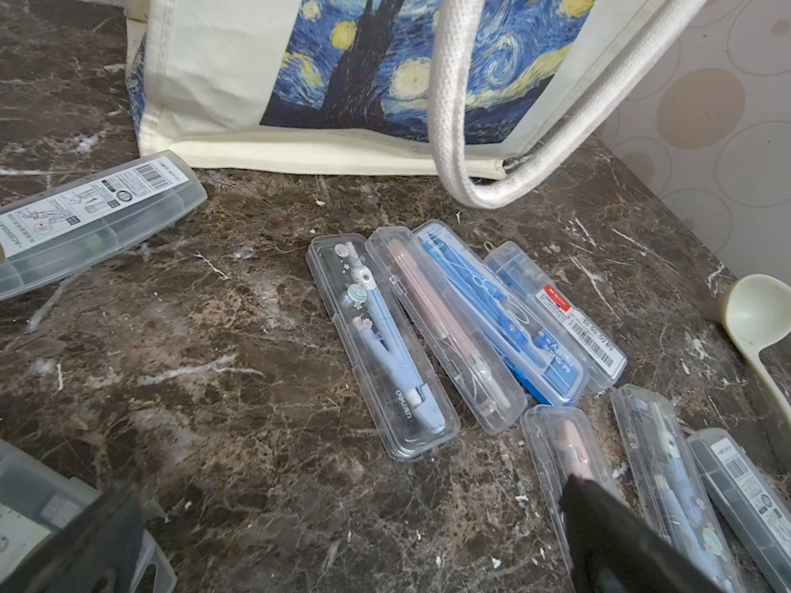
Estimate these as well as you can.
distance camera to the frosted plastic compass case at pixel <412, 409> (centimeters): 22.9
